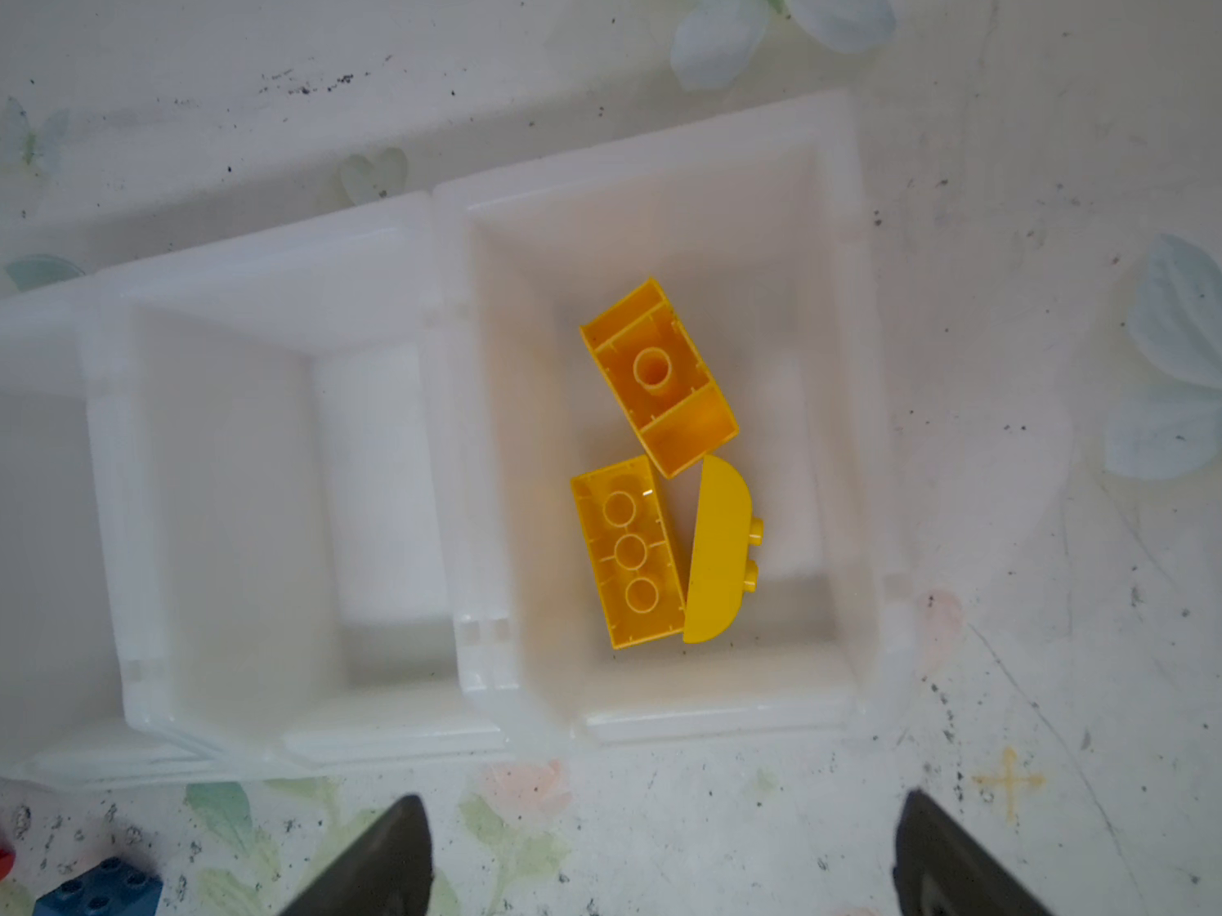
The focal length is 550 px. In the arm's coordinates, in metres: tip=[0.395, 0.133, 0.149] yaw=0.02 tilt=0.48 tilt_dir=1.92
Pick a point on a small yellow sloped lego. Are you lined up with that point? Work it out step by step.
Small yellow sloped lego: pixel (728, 528)
Going straight down, the gripper lands at: (720, 630)
Error right in the picture ≈ 0.006 m
Error up in the picture ≈ 0.041 m
Picture right, in the arm's axes = (cos(yaw), sin(yaw)) = (cos(0.02), sin(0.02)) = (1.000, 0.020)
Picture up, in the arm's axes = (-sin(yaw), cos(yaw)) = (-0.020, 1.000)
Move = error right × picture right + error up × picture up = 0.006 × (1.000, 0.020) + 0.041 × (-0.020, 1.000) = (0.005, 0.041) m
New position = tip + move = (0.395, 0.133) + (0.005, 0.041) = (0.400, 0.174) m
Length of the move = √(0.005² + 0.041²) = 0.041 m
Lined up (within 0.02 m)? 0.041 ≥ 0.02, so no
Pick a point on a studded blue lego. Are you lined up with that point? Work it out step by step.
Studded blue lego: pixel (101, 905)
Going straight down, the gripper lands at: (720, 630)
Error right in the picture ≈ -0.290 m
Error up in the picture ≈ -0.132 m
Picture right, in the arm's axes = (cos(yaw), sin(yaw)) = (cos(0.02), sin(0.02)) = (1.000, 0.020)
Picture up, in the arm's axes = (-sin(yaw), cos(yaw)) = (-0.020, 1.000)
Move = error right × picture right + error up × picture up = -0.290 × (1.000, 0.020) + (-0.132) × (-0.020, 1.000) = (-0.287, -0.138) m
New position = tip + move = (0.395, 0.133) + (-0.287, -0.138) = (0.108, -0.005) m
Length of the move = √((-0.287)² + (-0.138)²) = 0.318 m
Lined up (within 0.02 m)? 0.318 ≥ 0.02, so no
